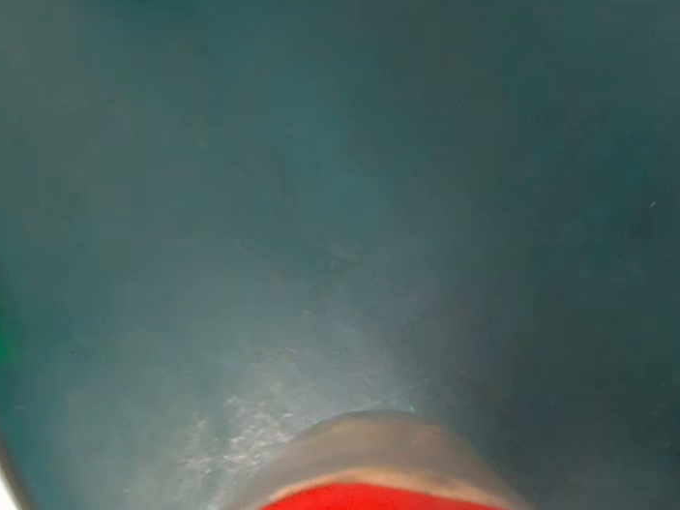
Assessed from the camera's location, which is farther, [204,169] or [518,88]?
[204,169]

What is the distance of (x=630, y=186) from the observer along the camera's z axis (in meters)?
0.264

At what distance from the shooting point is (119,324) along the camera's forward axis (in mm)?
303

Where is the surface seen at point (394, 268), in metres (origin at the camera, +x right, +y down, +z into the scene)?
(0.024, 0.006, 0.279)

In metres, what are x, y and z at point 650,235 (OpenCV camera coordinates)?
(0.125, -0.006, 0.259)

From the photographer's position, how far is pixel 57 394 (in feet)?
0.992

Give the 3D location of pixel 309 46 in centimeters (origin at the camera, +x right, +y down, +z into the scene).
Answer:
(-1.3, -8.6, 30.9)

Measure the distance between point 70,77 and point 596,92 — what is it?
0.244 metres

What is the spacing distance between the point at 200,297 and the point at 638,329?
18.6cm

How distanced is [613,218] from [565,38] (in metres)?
0.075

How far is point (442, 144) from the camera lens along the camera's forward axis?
28.5cm

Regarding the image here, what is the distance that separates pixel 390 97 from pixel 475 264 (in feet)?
0.260

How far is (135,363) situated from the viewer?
29.7 centimetres

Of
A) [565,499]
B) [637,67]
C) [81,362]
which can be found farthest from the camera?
[81,362]

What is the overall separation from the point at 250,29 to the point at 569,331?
0.630ft

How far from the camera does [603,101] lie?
274 millimetres

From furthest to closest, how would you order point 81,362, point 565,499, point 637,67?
point 81,362
point 637,67
point 565,499

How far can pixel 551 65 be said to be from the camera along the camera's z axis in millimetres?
282

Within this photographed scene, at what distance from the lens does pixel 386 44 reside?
30.1 cm

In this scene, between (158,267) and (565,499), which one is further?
(158,267)

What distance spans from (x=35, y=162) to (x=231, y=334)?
0.129 m

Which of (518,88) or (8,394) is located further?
(8,394)

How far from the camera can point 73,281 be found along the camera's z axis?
31.2 cm
